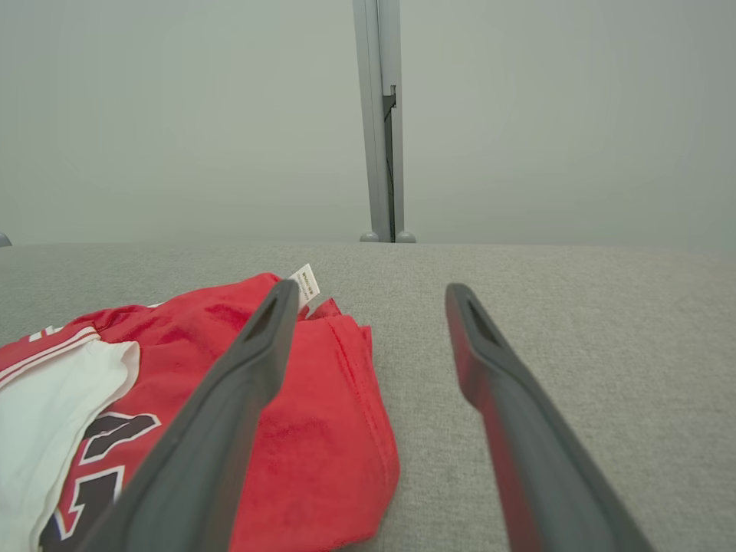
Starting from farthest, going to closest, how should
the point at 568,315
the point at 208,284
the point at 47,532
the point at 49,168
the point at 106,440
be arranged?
1. the point at 49,168
2. the point at 208,284
3. the point at 568,315
4. the point at 106,440
5. the point at 47,532

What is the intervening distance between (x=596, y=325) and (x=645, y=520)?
0.139 m

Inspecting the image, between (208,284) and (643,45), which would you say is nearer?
(208,284)

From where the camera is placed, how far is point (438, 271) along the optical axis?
353 millimetres

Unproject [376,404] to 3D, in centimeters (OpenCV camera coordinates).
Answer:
(0.5, 6.7, 19.5)

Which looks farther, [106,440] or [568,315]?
[568,315]

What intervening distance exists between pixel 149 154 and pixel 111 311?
557 mm

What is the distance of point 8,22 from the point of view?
2.107 feet

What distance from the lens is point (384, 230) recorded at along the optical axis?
71.8 cm

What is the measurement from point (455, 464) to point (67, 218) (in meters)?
1.018

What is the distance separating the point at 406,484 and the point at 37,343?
0.861 feet

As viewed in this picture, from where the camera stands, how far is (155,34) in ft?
1.999

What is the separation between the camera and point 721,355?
0.235 meters

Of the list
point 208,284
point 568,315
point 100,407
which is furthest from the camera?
point 208,284

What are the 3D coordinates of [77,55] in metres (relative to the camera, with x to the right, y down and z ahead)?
(-0.518, -0.394, 0.651)

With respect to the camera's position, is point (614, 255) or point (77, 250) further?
point (77, 250)

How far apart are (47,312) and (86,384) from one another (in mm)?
171

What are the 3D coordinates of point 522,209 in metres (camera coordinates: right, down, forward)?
(0.268, -0.116, 0.642)

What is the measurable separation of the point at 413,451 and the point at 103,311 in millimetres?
258

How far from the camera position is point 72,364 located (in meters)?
0.239

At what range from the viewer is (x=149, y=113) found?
68.2 centimetres

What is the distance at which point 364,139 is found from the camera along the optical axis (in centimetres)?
63.3

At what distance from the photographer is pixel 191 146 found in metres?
0.701
